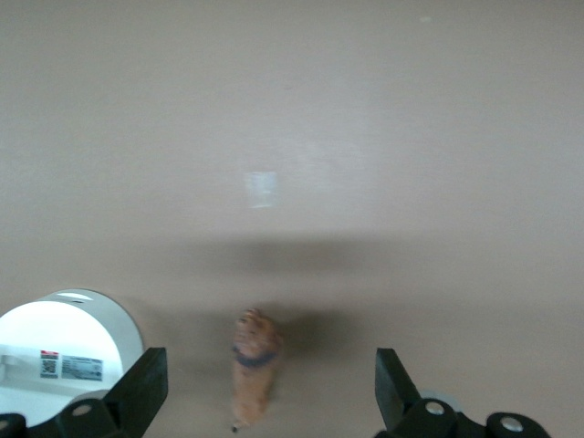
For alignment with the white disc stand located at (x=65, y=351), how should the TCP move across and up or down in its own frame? 17.6 centimeters left / 5.2 centimeters down
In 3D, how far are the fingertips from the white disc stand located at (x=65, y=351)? 21.6 centimeters
